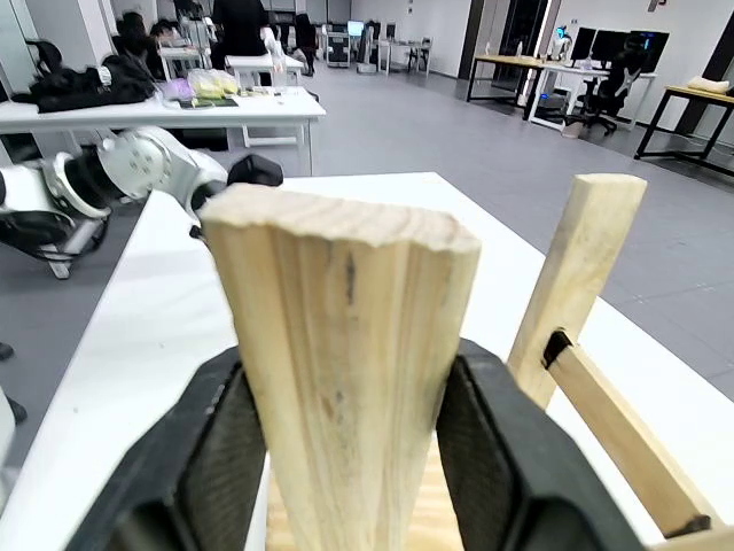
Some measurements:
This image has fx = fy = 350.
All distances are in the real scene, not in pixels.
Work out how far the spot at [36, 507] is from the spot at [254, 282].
353mm
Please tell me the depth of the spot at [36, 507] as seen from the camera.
267mm
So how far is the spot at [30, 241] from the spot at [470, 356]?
477mm
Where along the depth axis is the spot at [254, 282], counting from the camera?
61mm
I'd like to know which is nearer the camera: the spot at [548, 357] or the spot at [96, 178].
the spot at [548, 357]
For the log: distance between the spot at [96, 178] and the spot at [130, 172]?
37mm
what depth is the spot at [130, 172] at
370mm
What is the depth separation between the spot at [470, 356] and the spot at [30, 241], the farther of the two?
290mm
